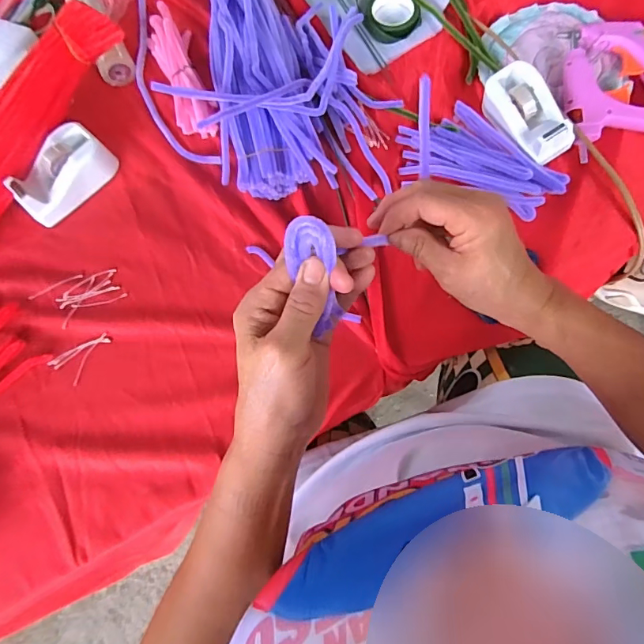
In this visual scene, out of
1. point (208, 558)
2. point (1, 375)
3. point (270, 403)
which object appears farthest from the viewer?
point (1, 375)

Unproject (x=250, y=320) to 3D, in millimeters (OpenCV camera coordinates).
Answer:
(-40, -2, 265)

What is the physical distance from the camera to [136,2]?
0.53m

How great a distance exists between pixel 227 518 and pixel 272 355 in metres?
0.10

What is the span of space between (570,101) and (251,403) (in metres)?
0.46

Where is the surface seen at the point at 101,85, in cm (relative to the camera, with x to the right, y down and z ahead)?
(-24.9, -27.0, 50.8)

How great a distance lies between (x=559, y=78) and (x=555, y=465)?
444 mm

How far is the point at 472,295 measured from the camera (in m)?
0.29

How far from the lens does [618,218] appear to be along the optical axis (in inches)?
17.24

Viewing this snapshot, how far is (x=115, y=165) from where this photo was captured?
1.626ft

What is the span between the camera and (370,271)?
0.28 m

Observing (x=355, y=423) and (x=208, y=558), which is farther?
(x=355, y=423)

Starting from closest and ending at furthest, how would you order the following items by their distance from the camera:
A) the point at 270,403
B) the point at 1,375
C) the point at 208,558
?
the point at 270,403
the point at 208,558
the point at 1,375

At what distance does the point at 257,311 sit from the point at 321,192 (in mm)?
254

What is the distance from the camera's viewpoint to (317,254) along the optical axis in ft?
0.85

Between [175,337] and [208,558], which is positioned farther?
[175,337]

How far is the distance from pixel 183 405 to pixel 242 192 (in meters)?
0.22

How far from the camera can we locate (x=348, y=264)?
0.28 metres

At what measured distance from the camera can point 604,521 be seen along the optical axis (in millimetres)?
190

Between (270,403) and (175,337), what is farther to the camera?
(175,337)

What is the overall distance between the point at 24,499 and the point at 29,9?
55.0 centimetres

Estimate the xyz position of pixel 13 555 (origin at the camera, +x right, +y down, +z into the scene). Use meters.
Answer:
(-0.274, 0.205, 0.450)

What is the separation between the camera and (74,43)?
44.2cm
